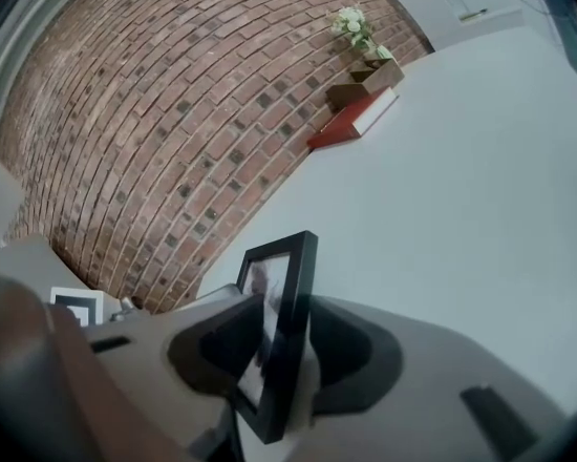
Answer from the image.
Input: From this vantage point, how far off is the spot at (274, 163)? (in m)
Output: 0.472 m
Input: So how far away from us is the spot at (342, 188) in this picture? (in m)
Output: 0.213 m
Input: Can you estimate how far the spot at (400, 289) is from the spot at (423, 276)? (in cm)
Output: 1.7 cm
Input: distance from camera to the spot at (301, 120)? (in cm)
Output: 44.2 cm
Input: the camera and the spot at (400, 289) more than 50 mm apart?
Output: Yes
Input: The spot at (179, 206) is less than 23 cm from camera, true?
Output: No
